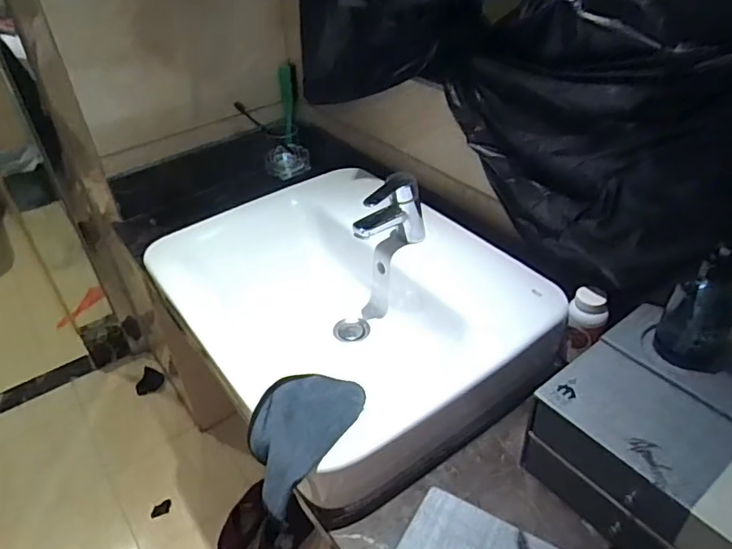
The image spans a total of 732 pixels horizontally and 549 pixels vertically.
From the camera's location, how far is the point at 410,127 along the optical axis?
99.6cm

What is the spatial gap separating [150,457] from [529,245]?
129.0 centimetres

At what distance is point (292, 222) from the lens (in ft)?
3.249

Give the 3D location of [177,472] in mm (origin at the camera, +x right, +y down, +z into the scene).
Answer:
(-527, 555, 1529)

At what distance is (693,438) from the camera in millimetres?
532

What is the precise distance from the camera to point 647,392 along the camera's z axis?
58.2 cm

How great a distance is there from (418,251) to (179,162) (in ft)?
1.938

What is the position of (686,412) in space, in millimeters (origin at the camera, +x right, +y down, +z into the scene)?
(329, 142, 560)

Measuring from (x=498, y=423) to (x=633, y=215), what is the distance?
30.6 centimetres

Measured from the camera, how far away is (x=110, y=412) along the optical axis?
66.64 inches

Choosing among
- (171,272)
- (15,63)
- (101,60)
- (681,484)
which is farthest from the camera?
(15,63)

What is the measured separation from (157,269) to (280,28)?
1.989ft

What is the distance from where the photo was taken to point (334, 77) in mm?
983

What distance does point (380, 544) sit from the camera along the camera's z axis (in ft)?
1.974

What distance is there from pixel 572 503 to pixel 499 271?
0.329 m

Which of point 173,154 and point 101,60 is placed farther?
point 173,154

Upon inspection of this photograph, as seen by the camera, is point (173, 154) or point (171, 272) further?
point (173, 154)

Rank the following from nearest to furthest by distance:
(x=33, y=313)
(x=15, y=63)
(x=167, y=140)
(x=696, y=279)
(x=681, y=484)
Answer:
(x=681, y=484), (x=696, y=279), (x=167, y=140), (x=15, y=63), (x=33, y=313)

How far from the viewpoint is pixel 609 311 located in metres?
0.728

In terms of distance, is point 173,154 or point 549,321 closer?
point 549,321

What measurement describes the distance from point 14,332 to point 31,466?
0.599 meters

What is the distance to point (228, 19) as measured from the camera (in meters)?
1.109

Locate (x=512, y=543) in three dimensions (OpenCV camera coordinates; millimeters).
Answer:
(138, 254, 514)
